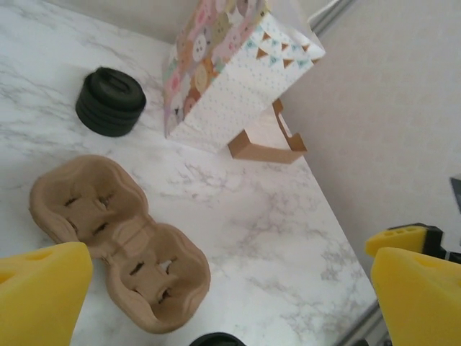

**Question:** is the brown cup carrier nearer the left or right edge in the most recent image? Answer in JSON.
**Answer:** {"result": "left"}

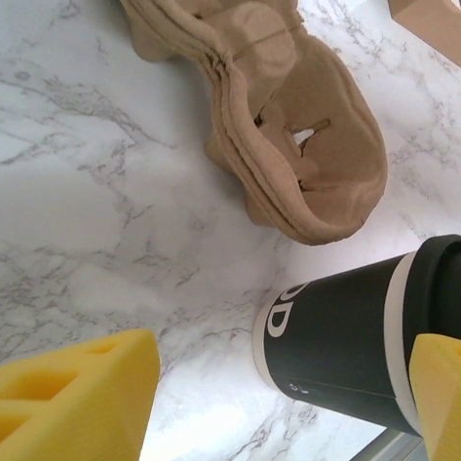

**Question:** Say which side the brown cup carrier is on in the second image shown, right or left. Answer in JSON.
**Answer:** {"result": "right"}

